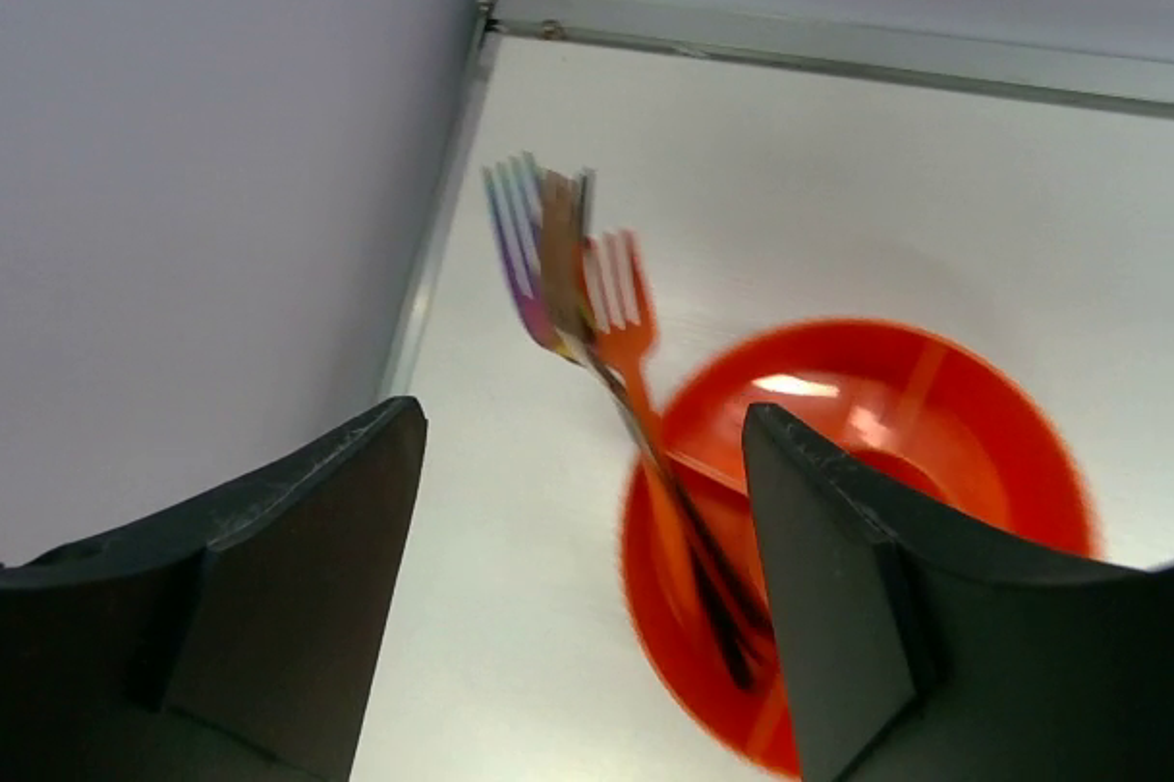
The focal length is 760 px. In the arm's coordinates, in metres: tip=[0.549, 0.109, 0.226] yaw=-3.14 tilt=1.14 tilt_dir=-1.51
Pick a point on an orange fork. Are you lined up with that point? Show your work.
Orange fork: at (624, 338)
Going straight down, the gripper lands at: (637, 459)
Gap right in the image ≈ -0.001 m
Gap up in the image ≈ 0.035 m
Image right, in the arm's axes = (cos(yaw), sin(yaw)) = (cos(-3.14), sin(-3.14)) = (-1.000, -0.002)
Image up, in the arm's axes = (-sin(yaw), cos(yaw)) = (0.002, -1.000)
Move = gap right × image right + gap up × image up = -0.001 × (-1.000, -0.002) + 0.035 × (0.002, -1.000) = (0.001, -0.035) m
Goal = tip + move = (0.549, 0.109) + (0.001, -0.035) = (0.550, 0.074) m
Distance to move = √(0.001² + (-0.035)²) = 0.035 m
Lined up (within 0.02 m)? 0.035 ≥ 0.02, so no
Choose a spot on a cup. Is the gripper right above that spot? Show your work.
Cup: at (906, 416)
Going straight down, the gripper lands at: (637, 459)
Gap right in the image ≈ 0.095 m
Gap up in the image ≈ 0.019 m
Image right, in the arm's axes = (cos(yaw), sin(yaw)) = (cos(-3.14), sin(-3.14)) = (-1.000, -0.002)
Image up, in the arm's axes = (-sin(yaw), cos(yaw)) = (0.002, -1.000)
Move = gap right × image right + gap up × image up = 0.095 × (-1.000, -0.002) + 0.019 × (0.002, -1.000) = (-0.095, -0.019) m
Goal = tip + move = (0.549, 0.109) + (-0.095, -0.019) = (0.454, 0.090) m
Distance to move = √((-0.095)² + (-0.019)²) = 0.097 m
Lined up (within 0.02 m)? 0.097 ≥ 0.02, so no
